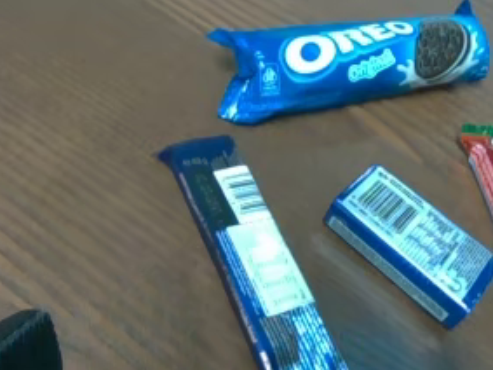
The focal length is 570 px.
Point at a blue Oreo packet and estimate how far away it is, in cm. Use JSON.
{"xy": [330, 65], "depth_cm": 30.1}
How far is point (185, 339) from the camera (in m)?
0.221
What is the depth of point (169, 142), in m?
0.281
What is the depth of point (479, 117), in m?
0.368
